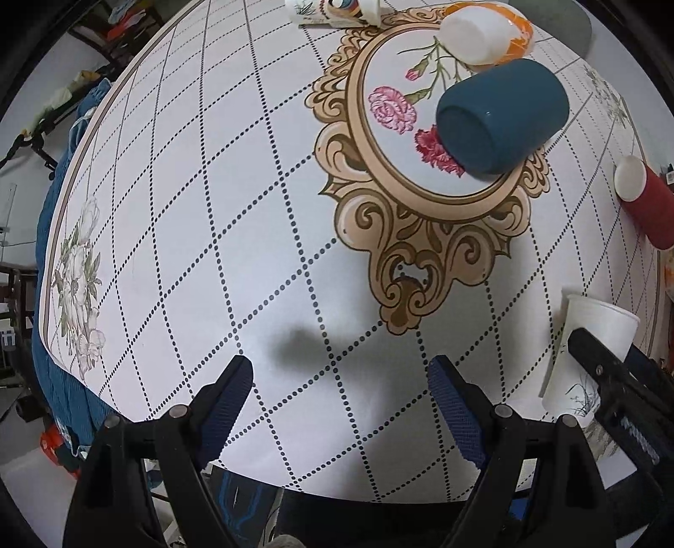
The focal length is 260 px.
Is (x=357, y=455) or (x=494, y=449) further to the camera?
(x=357, y=455)

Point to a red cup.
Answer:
(644, 197)

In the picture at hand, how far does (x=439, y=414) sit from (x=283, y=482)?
0.134 meters

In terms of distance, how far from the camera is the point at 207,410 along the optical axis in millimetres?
69

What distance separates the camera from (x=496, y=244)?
159mm

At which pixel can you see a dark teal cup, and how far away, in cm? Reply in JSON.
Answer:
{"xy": [501, 115], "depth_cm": 10.3}

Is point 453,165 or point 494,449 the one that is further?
point 453,165

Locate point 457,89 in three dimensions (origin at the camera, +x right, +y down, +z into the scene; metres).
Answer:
(0.072, -0.119, 0.111)

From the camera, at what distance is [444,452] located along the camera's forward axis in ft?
0.512

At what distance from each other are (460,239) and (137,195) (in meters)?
0.270

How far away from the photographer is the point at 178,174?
0.168 m

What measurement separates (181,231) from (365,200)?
138 mm

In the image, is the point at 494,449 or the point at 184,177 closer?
the point at 494,449

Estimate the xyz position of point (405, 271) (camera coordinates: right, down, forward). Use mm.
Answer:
(43, -9, 161)

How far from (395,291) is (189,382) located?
16.6 centimetres

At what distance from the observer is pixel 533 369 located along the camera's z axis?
0.509 feet

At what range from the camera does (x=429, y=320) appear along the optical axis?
0.160m

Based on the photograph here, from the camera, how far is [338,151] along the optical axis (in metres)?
0.164

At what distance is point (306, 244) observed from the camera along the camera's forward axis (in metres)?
0.163
